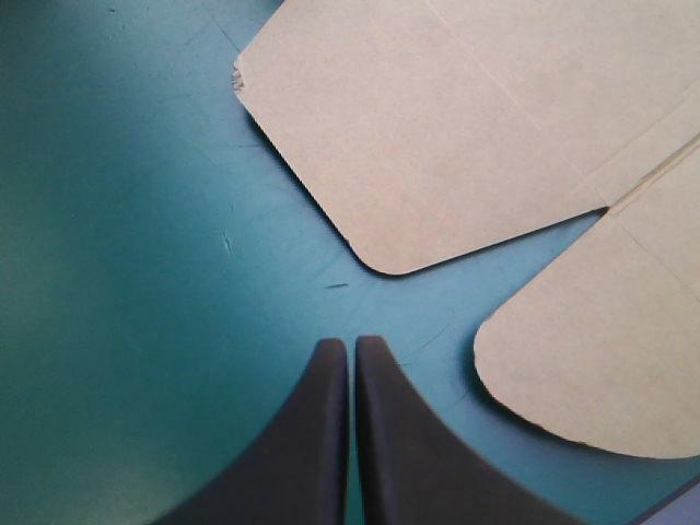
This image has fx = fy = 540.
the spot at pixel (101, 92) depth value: 256mm.
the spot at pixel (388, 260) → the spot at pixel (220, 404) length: 88mm.
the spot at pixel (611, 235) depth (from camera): 228mm.
